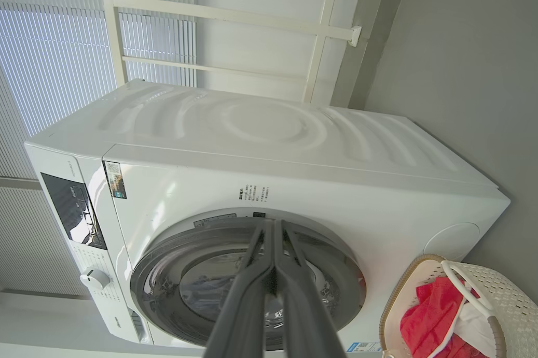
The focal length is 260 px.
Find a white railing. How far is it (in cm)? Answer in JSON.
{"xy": [320, 29], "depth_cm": 102.5}
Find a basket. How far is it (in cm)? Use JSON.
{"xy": [523, 328], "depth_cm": 32.1}
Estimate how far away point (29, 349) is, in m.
1.910
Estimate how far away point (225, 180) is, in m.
0.398
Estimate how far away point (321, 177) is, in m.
0.405
